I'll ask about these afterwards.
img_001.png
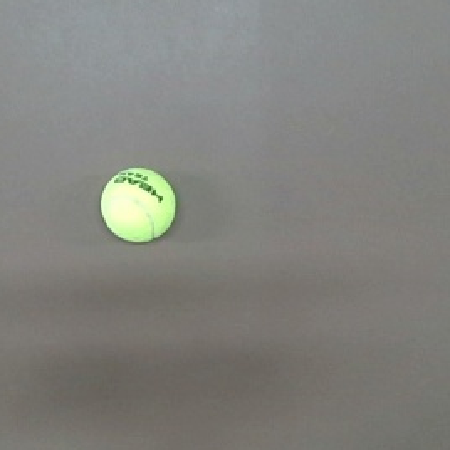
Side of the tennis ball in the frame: left.
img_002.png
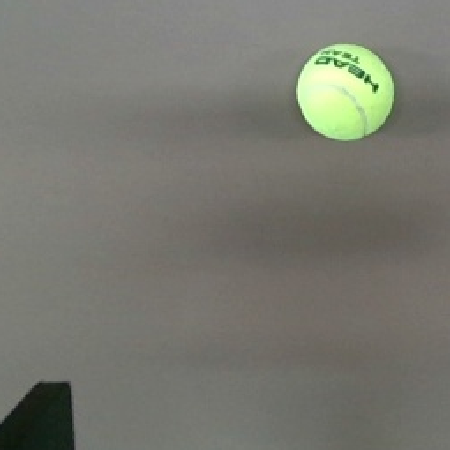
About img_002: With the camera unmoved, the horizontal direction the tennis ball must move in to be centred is left.
